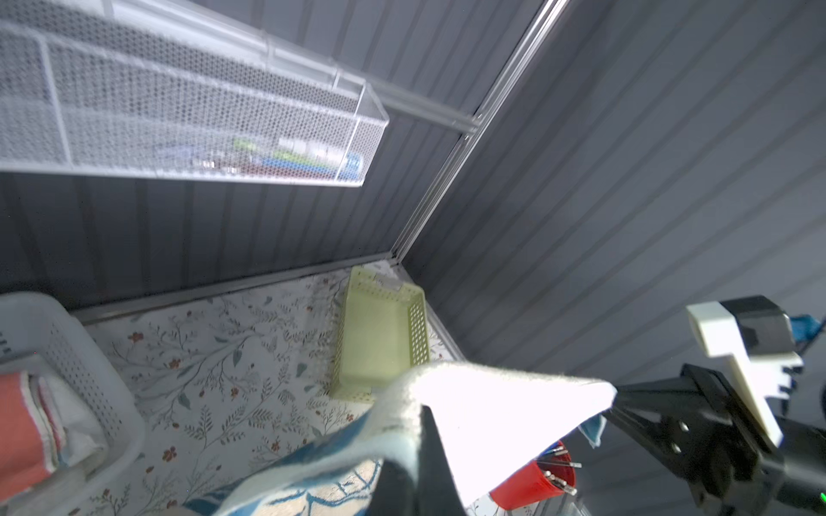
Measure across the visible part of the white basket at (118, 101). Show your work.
True span ≈ 14.9 cm
Opposite edges: (188, 178), (195, 37)
Span in the image = sqrt((195 - 188)^2 + (178 - 37)^2) = 141 px
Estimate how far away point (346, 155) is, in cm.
44.8
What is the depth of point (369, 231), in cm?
84.8
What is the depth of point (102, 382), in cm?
36.3
